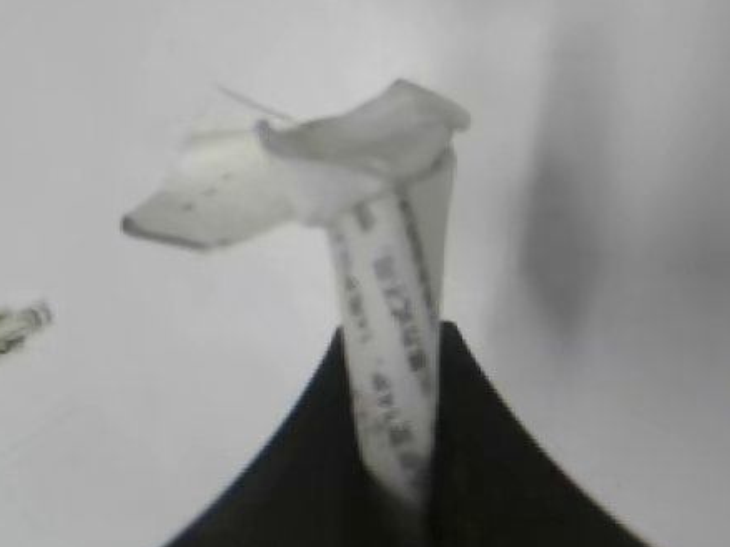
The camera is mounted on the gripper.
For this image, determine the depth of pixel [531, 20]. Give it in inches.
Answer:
6.6 in.
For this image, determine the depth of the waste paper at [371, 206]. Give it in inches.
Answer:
3.3 in.
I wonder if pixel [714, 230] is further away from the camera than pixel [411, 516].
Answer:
Yes.
